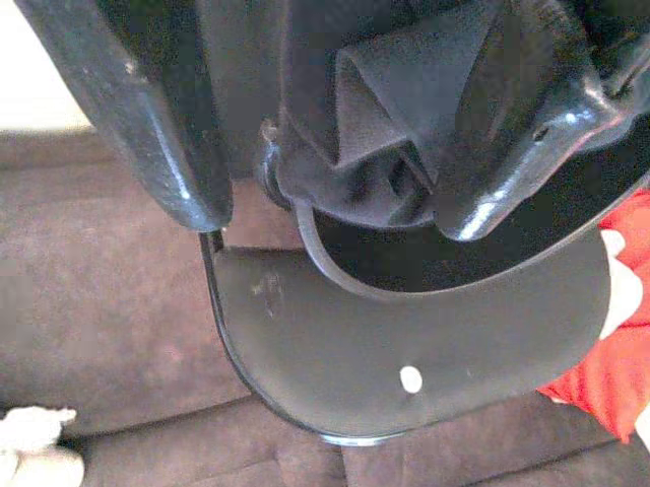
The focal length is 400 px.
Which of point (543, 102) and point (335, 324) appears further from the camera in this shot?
point (335, 324)

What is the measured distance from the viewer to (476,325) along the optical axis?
384mm

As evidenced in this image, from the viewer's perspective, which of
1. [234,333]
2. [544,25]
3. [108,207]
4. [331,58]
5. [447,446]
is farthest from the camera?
[447,446]

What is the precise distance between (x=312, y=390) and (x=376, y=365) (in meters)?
0.06

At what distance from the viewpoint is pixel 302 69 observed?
0.472 ft

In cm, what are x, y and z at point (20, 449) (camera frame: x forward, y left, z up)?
(62.2, 47.6, -31.3)

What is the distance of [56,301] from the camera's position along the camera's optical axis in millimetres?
506

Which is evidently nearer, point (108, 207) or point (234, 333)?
point (234, 333)

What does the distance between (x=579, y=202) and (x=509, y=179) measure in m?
0.33

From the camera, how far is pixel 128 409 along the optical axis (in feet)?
2.30

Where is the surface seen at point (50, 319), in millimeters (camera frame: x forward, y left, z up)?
(513, 355, -89)

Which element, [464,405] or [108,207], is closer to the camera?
[464,405]

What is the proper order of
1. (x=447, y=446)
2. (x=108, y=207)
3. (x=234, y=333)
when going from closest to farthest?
(x=234, y=333), (x=108, y=207), (x=447, y=446)

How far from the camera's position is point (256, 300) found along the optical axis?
340mm

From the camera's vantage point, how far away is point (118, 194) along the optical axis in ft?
1.80

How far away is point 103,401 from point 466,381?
1.911ft

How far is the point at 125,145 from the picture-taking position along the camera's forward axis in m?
0.06

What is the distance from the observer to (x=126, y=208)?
533mm

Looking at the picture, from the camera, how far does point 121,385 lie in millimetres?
635

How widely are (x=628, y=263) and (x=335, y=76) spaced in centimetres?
79.8

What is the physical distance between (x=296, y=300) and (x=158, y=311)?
30.0 cm

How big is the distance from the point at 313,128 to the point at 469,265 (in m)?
0.24

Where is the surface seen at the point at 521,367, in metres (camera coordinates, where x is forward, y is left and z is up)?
(0.385, -0.189, -0.114)
